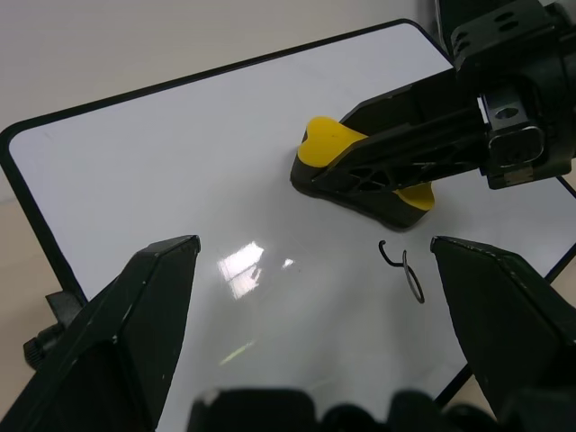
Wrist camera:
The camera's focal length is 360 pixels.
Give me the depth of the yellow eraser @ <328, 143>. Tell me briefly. 0.166 m.
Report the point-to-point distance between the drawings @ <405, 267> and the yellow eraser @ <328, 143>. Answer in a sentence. They're about 0.075 m apart.
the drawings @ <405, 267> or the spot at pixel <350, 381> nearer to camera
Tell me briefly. The spot at pixel <350, 381>, by the look of it.
